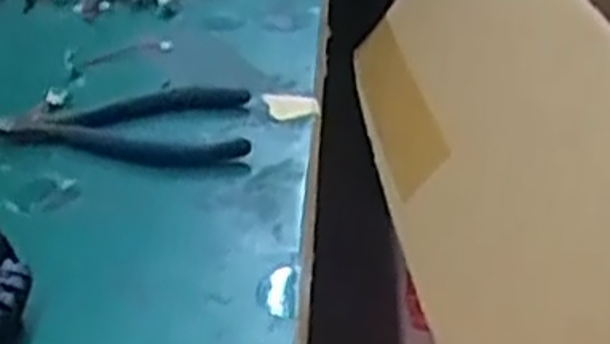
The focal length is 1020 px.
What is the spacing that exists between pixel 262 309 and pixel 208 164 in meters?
0.110

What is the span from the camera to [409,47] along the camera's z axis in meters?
0.838

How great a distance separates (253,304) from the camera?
1.191ft

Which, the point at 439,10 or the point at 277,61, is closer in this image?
the point at 277,61

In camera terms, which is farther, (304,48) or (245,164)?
(304,48)

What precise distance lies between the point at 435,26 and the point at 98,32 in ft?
1.019

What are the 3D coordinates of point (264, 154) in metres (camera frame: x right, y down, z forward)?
(-0.018, -0.008, 0.455)

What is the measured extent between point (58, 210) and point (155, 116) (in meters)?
0.083

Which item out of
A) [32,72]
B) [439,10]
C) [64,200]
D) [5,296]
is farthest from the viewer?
[439,10]

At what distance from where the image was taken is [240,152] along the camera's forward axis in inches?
17.80

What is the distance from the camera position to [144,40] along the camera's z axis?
577mm

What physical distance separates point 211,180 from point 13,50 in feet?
0.588

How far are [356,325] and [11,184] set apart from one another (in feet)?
3.382

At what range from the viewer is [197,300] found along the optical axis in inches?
14.59

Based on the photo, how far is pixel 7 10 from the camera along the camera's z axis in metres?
0.627

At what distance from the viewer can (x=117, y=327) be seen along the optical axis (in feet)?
1.196

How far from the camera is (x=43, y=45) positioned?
1.862 feet

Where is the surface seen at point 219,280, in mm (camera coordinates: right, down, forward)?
(-31, 40, 376)

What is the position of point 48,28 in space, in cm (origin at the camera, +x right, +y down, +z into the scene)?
(-15.0, -8.4, 60.1)

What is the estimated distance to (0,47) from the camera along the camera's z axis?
0.565 metres

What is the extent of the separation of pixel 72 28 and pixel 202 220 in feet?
0.739

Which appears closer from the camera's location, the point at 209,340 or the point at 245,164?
the point at 209,340

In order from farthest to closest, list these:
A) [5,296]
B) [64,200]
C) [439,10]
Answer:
[439,10] → [64,200] → [5,296]
